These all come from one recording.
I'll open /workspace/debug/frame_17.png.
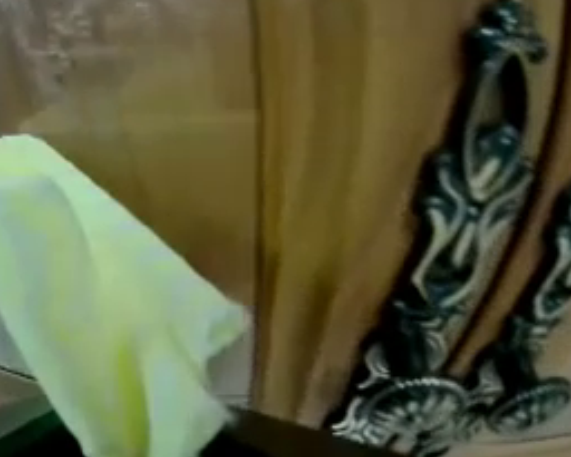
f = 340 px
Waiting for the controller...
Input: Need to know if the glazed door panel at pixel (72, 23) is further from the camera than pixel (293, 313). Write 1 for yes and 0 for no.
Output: 0
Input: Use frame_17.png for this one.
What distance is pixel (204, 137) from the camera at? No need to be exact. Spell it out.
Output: six centimetres
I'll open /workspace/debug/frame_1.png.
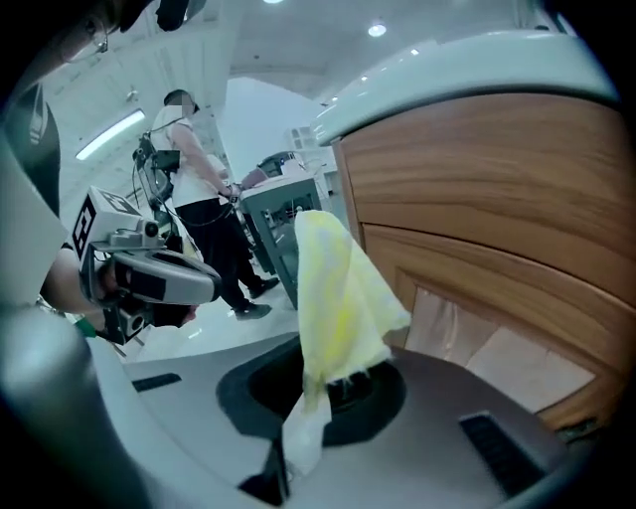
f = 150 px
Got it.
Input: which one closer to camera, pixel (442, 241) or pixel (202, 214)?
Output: pixel (442, 241)
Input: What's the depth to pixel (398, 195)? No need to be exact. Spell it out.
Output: nine centimetres
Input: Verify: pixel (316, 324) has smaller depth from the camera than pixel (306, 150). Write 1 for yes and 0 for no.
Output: 1
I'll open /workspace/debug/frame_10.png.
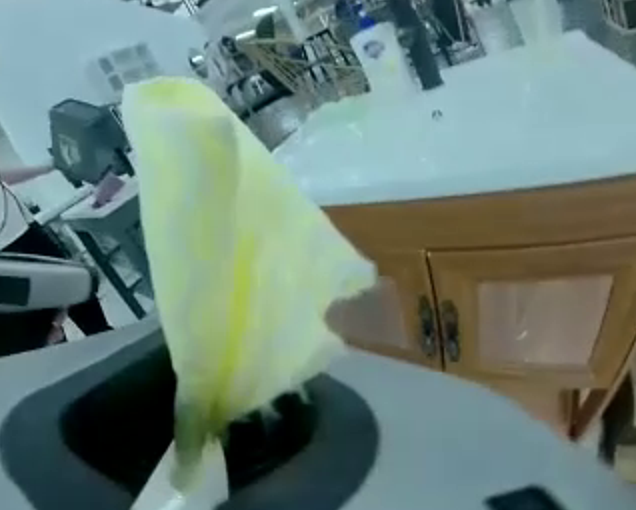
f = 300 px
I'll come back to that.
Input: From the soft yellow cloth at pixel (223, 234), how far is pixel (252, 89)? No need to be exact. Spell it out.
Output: two hundred twelve centimetres
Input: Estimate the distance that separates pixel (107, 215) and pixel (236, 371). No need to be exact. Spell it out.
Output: one hundred one centimetres
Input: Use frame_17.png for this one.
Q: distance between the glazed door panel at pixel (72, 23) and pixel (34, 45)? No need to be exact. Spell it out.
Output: one centimetre
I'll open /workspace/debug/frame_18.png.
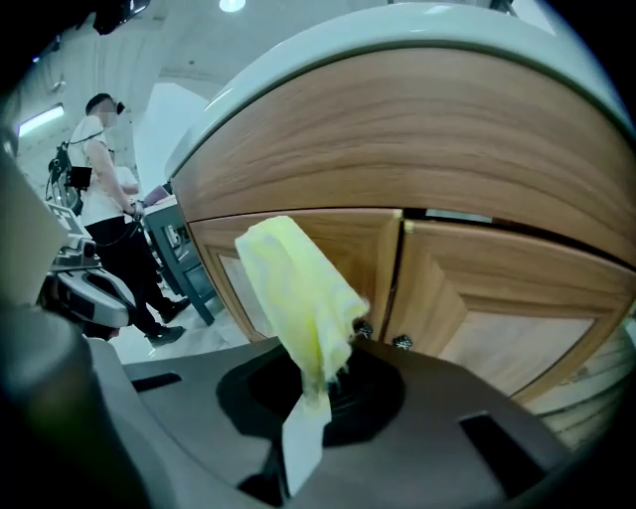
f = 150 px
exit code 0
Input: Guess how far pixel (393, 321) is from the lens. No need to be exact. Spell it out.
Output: nine centimetres
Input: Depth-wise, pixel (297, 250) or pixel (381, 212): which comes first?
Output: pixel (381, 212)
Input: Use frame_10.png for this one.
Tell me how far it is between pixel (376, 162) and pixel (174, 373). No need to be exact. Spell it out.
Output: thirty-six centimetres
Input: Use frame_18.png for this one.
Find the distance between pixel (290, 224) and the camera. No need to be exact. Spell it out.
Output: ten centimetres
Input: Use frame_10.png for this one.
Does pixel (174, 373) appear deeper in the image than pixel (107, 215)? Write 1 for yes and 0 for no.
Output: 0
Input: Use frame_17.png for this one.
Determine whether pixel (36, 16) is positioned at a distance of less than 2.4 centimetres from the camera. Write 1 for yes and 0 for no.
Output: 0
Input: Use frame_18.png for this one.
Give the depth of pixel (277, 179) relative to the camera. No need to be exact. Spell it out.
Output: eight centimetres
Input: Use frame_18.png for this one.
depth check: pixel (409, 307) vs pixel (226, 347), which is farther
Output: pixel (226, 347)
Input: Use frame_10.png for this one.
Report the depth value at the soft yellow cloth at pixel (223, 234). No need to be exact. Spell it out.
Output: eight centimetres
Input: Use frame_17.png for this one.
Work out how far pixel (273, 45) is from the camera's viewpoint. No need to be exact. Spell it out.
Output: five centimetres
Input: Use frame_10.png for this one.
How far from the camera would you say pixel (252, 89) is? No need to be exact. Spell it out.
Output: one hundred eighty-four centimetres
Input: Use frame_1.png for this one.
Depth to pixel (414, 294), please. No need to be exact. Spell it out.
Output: eleven centimetres
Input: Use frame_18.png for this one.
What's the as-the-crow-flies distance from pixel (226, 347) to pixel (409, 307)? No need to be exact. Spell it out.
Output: ninety-four centimetres
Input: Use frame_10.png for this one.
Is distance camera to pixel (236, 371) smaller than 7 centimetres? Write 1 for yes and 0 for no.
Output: 0
